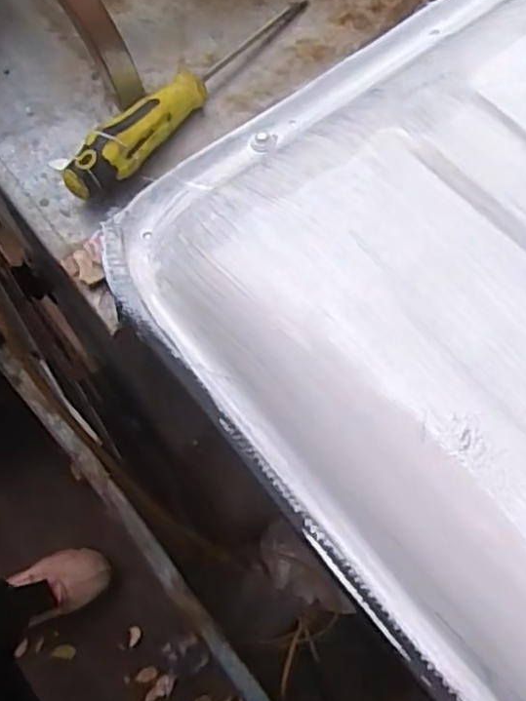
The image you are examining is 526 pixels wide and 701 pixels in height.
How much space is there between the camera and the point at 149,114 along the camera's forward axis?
1.433 ft

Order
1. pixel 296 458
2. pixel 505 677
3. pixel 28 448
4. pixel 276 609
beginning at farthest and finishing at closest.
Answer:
pixel 28 448
pixel 276 609
pixel 296 458
pixel 505 677

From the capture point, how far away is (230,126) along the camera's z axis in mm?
463

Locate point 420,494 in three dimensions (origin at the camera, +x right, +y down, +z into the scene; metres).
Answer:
(0.073, 0.068, 0.334)

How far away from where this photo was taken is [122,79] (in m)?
0.45

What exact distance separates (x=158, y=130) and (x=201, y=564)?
1.01m

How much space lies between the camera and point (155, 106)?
0.44 metres

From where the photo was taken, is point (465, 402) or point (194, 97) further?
point (194, 97)

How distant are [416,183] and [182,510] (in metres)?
0.97

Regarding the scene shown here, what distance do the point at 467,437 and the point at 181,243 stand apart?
7.45 inches

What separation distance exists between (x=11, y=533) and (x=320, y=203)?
121.2 cm

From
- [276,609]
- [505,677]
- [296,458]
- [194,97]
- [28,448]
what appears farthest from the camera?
[28,448]

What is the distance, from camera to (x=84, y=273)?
0.42 m

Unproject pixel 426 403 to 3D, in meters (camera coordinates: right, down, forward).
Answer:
(0.077, 0.025, 0.335)

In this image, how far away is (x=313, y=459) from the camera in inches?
14.30

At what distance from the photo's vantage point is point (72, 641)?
1.36m

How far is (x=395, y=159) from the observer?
38.2 centimetres

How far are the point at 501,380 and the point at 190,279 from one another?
17.1cm

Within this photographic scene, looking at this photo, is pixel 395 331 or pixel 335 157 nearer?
pixel 395 331

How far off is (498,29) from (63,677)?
1.30m

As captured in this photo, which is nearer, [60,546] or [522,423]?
[522,423]

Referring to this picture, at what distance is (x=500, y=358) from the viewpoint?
336mm

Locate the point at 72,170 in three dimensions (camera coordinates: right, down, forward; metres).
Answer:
(-0.114, -0.107, 0.418)
